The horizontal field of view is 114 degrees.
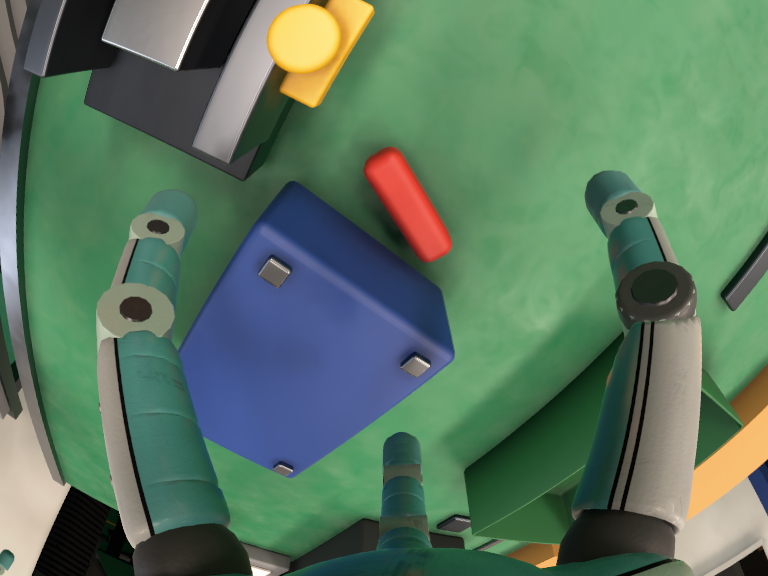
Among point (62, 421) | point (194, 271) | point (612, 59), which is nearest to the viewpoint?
point (612, 59)

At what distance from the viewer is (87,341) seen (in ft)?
1.092

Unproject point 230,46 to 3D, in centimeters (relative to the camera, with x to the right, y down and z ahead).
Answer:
(-8.1, -12.7, 16.5)

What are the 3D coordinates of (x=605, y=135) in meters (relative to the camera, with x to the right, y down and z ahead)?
(0.155, -0.107, 0.225)

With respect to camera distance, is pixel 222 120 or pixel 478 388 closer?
pixel 222 120

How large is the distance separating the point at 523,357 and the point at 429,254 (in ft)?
0.503

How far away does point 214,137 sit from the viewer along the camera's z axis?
138 millimetres

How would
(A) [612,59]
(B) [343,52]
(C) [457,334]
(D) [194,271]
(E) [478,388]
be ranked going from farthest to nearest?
(E) [478,388], (C) [457,334], (D) [194,271], (A) [612,59], (B) [343,52]

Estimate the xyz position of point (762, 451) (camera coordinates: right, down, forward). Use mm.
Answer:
(689, 298, 414)

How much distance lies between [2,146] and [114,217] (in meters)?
0.144

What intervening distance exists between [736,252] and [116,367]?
45.1 cm

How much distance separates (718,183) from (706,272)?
0.091 metres

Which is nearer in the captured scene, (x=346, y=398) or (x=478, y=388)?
(x=346, y=398)

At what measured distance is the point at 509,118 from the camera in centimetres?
22.4

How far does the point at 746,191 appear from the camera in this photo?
23.5cm

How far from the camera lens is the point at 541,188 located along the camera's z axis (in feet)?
0.816

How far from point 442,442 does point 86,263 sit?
1.332 feet

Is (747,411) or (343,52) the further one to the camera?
(747,411)

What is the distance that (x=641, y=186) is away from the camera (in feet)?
0.797

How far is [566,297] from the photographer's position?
297 mm

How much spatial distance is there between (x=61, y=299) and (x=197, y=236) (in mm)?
202

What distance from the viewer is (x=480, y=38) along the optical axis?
0.647 feet

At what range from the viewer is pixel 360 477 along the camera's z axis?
44.1 cm
